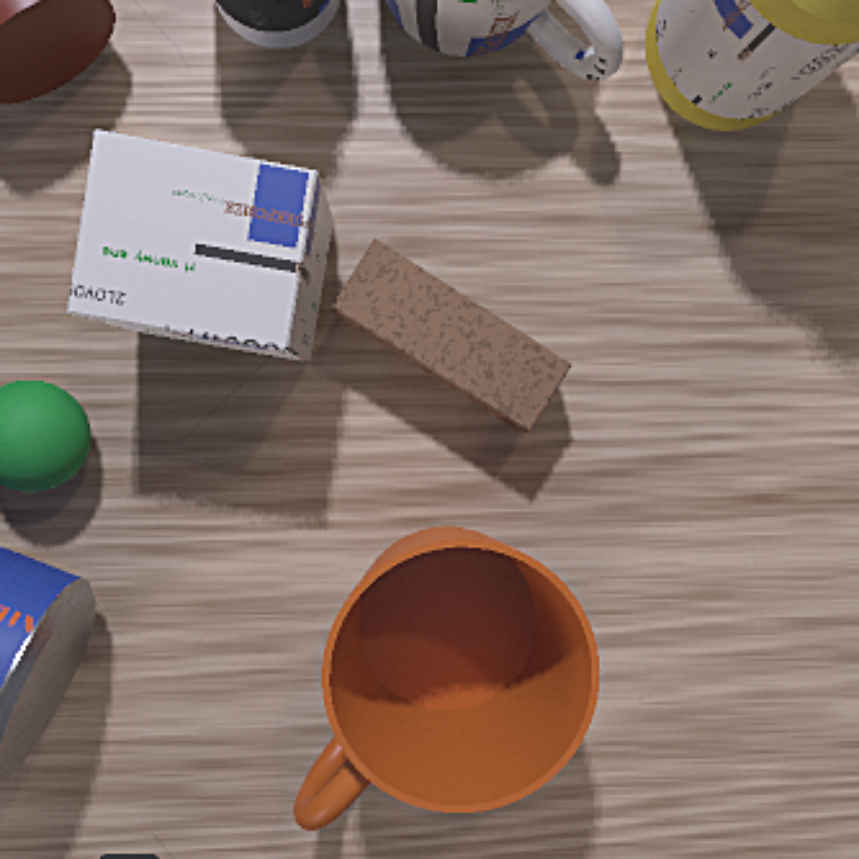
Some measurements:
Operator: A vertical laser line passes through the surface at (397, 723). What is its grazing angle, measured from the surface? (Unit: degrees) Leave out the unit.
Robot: 5
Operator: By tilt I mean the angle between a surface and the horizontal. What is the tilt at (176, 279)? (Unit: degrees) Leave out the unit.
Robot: 0
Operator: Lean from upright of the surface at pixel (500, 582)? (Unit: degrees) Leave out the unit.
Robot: 90
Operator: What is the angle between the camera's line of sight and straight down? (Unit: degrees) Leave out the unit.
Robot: 3
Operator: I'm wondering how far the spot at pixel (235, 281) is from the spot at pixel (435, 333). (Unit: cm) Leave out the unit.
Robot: 7.4
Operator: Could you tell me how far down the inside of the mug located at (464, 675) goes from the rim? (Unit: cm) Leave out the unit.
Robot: 6.9
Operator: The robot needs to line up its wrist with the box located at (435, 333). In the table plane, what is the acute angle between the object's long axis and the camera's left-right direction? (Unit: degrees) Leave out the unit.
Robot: 32
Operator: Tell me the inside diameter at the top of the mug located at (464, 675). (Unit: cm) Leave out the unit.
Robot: 8.0
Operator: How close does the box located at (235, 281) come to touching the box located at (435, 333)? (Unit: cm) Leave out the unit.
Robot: 0.7
